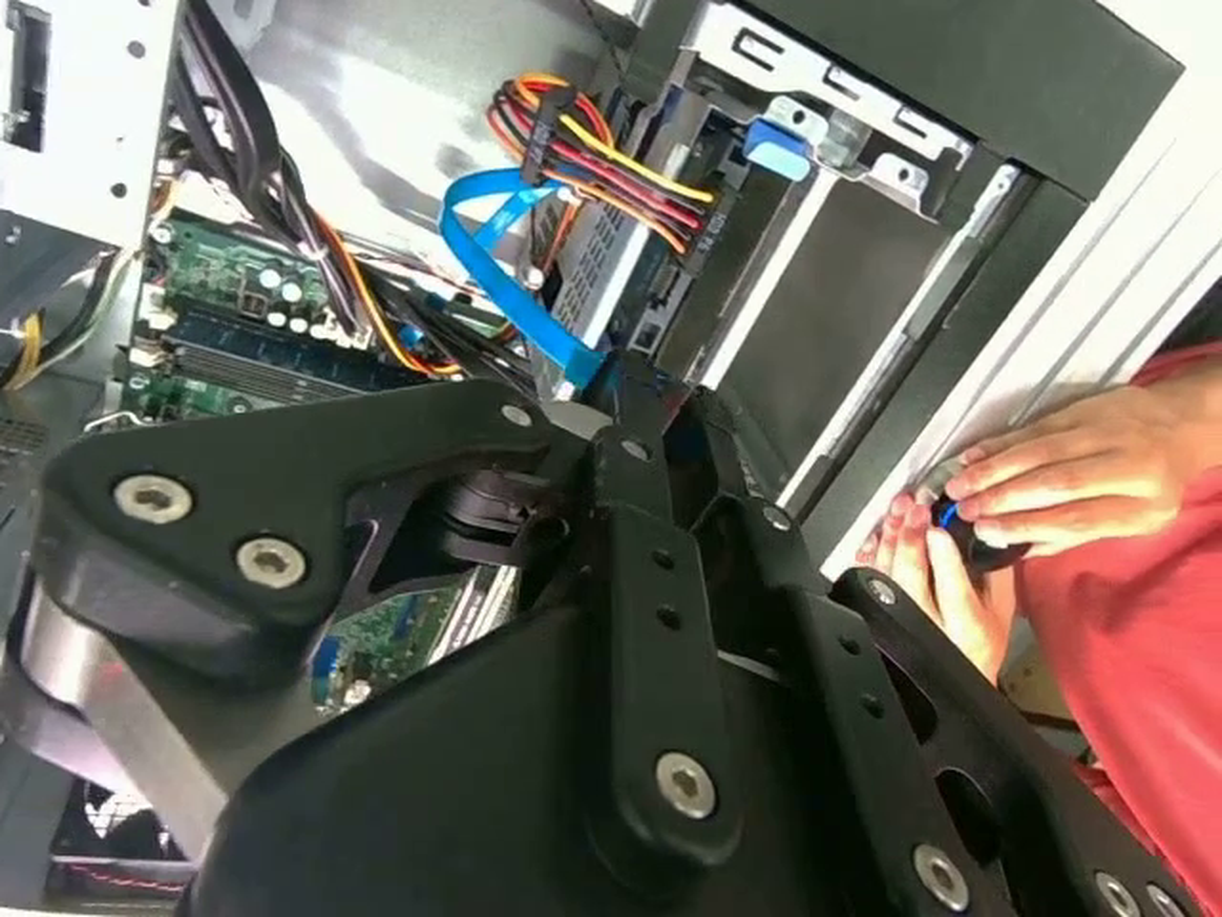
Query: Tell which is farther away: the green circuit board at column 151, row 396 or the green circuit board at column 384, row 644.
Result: the green circuit board at column 384, row 644
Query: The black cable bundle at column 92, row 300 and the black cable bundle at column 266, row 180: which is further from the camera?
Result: the black cable bundle at column 92, row 300
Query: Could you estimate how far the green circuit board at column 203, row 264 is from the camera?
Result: around 12.6in
